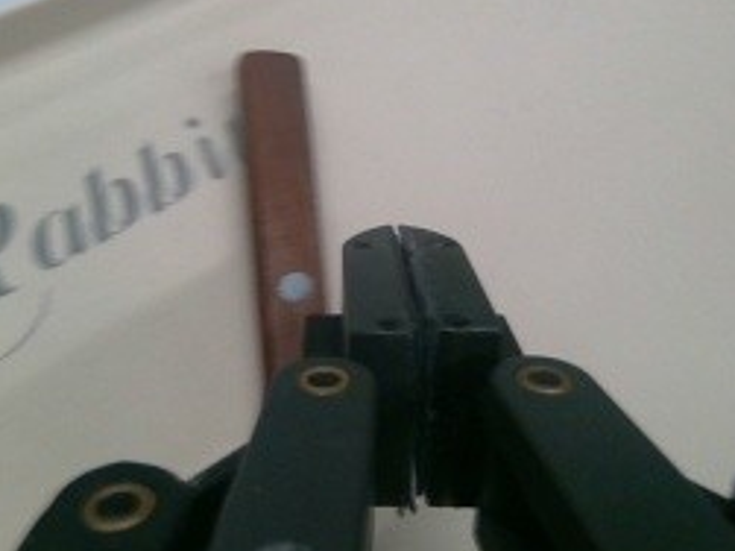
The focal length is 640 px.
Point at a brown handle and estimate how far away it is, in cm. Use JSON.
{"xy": [285, 241], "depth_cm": 13.4}
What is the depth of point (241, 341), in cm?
13.1
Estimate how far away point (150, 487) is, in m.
0.062
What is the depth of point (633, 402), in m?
0.143
